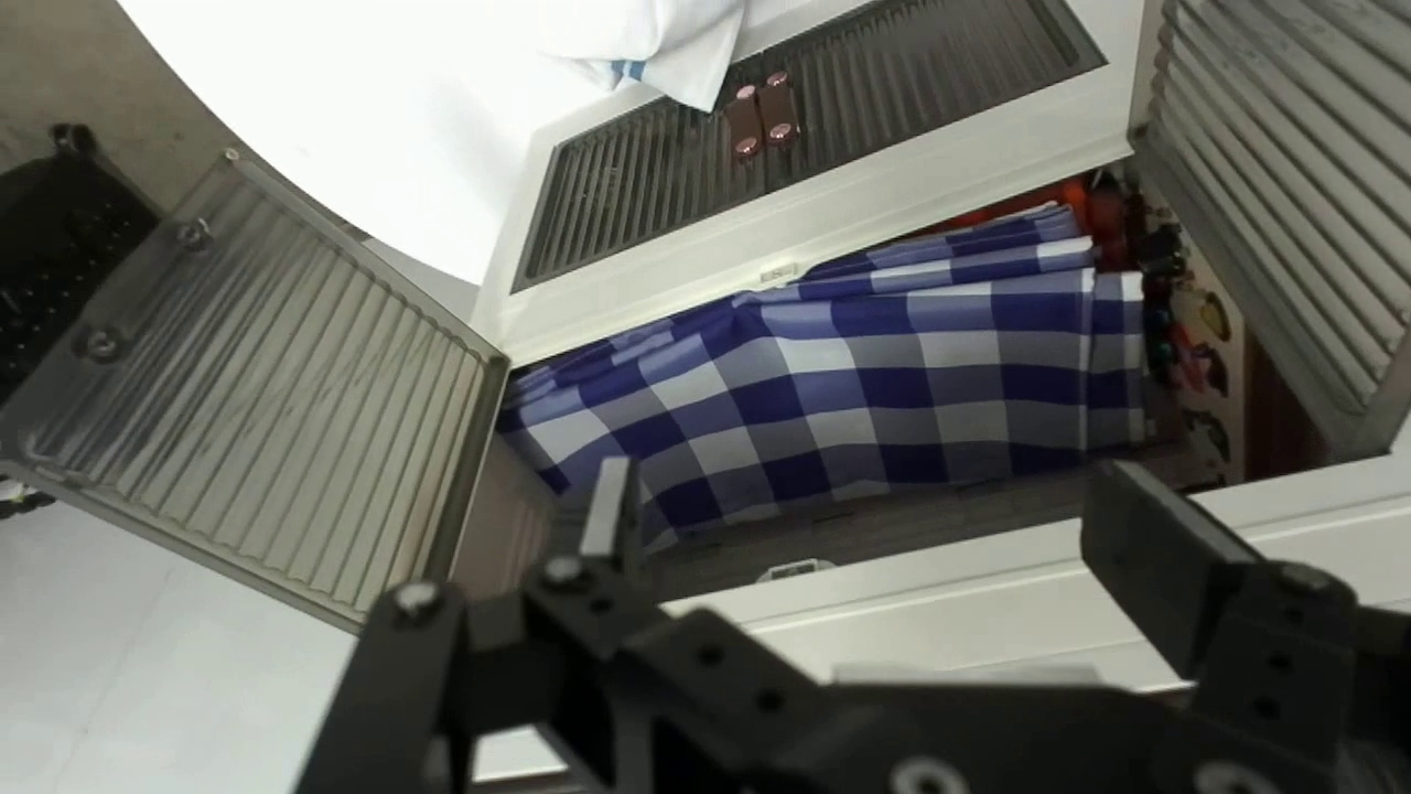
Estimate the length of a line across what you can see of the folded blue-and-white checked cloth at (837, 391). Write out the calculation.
Actual size ~ 38.3 cm
Edge pixels: (533, 467), (1142, 317)
Size in pixels = sqrt((1142 - 533)**2 + (467 - 317)**2) = 627 px
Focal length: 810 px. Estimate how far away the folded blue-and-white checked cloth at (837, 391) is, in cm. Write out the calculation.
Depth = focal length * actual size / size in pixels = 810 * 38.3 / 627 = 49.5 cm
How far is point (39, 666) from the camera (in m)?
1.18
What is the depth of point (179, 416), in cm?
35.2
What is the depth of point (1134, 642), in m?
0.23
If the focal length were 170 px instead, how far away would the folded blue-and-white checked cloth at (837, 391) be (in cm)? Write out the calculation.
Depth = focal length * actual size / size in pixels = 170 * 38.3 / 627 = 10.4 cm
